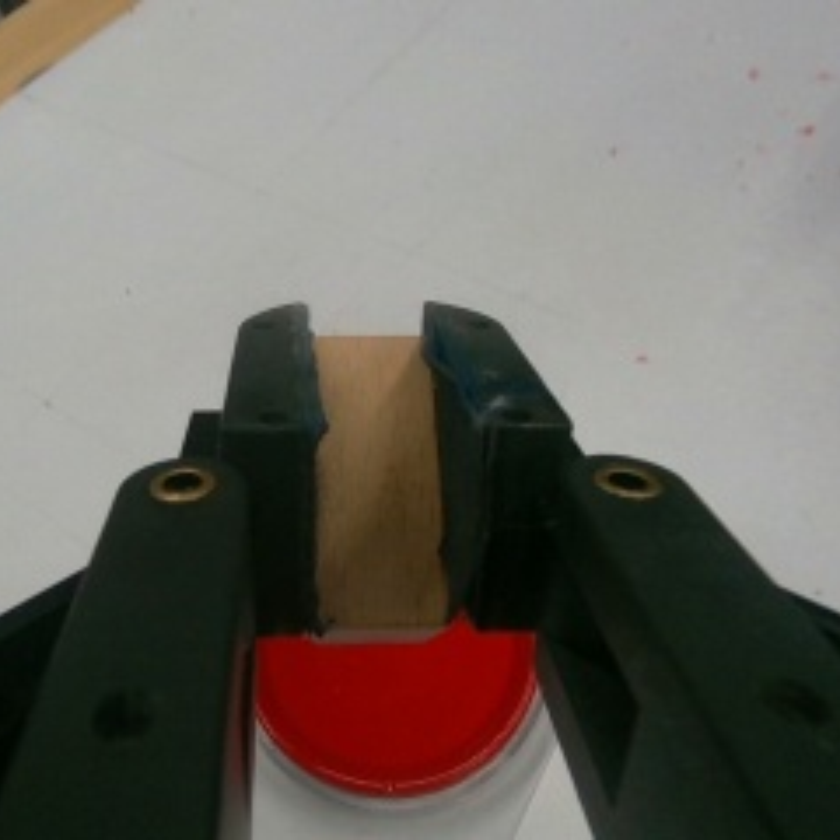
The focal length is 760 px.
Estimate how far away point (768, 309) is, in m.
0.25
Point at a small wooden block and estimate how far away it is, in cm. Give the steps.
Location: (376, 481)
Edge pixels: (381, 337), (381, 628)
Size in the image = 628 − 337 = 291 px
Real size ≈ 3.7 cm
Depth = focal length × real size / size in the image = 760 × 3.7 / 291 = 9.7 cm
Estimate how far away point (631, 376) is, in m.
0.24
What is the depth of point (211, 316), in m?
0.27
